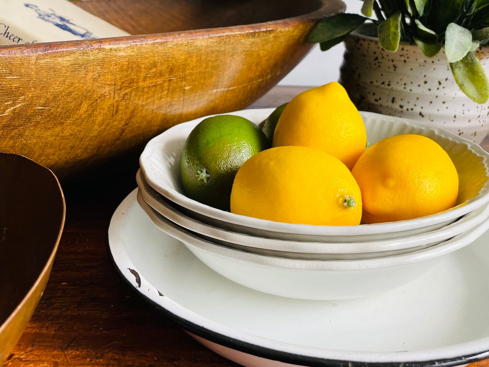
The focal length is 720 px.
the yellow lemon seen at (x=296, y=188) compared to the green lime seen at (x=217, y=157), nearer:
the yellow lemon
the green lime seen at (x=217, y=157) long side:
6.2 cm
the yellow lemon seen at (x=296, y=188) major axis length:
7.0 cm
the stack of white bowl camera depth:
36.6 cm
estimated depth of the white speckled ceramic pot:
62.9 cm
